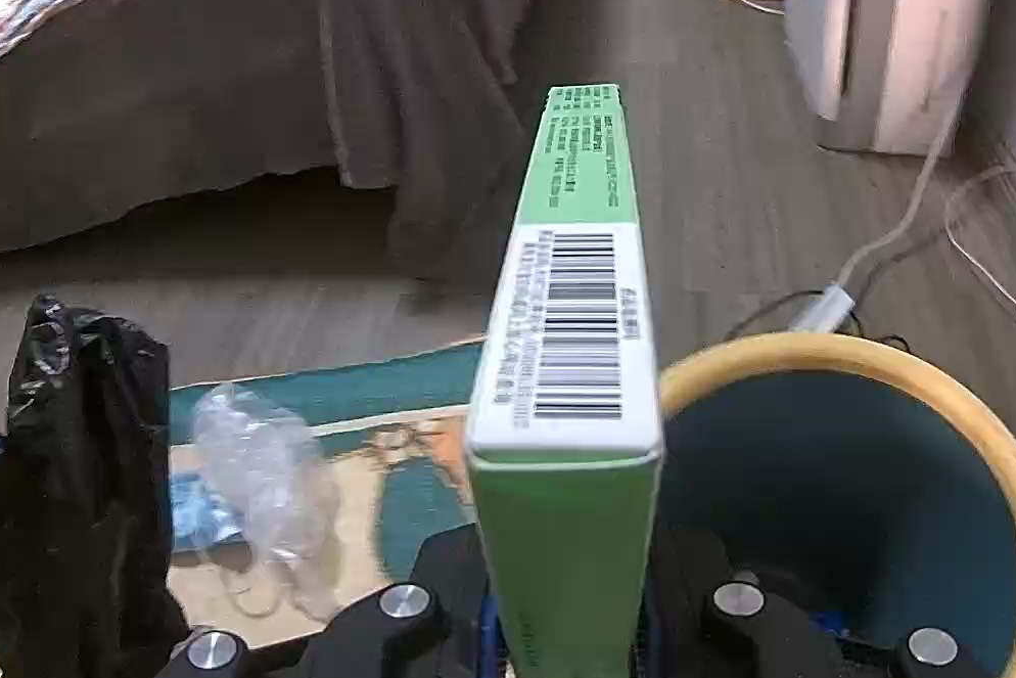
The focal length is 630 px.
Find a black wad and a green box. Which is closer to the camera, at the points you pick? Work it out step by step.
Black wad: at (59, 565), depth: about 9.5 cm
Green box: at (565, 440), depth: about 5.5 cm
Comparison: 5.5 < 9.5
Closer to the camera: green box
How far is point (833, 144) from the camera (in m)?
0.89
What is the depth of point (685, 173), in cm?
88.8
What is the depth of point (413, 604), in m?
0.08
